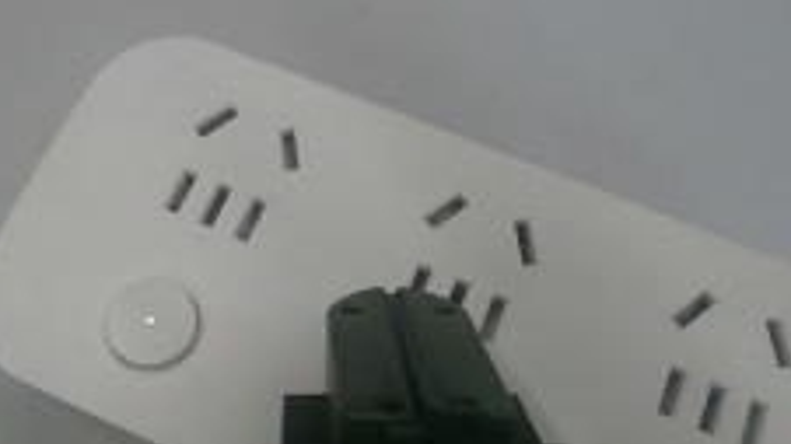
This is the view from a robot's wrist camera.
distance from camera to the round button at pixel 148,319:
120 mm
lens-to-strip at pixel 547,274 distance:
123 mm
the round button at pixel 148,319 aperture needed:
14 mm
